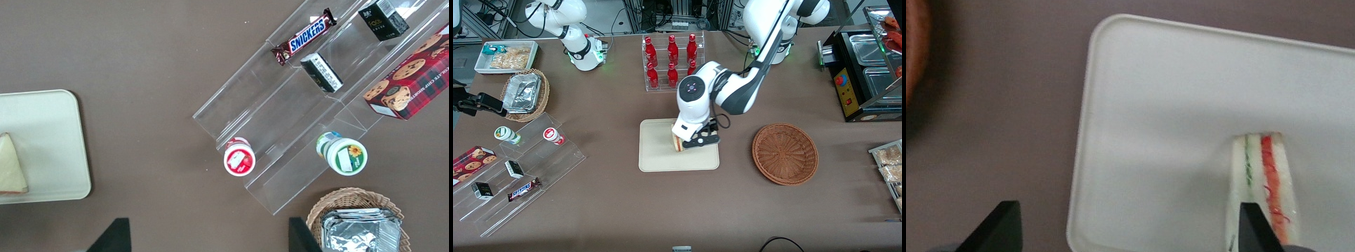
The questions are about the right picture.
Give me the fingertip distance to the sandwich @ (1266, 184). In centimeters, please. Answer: 19.4 cm
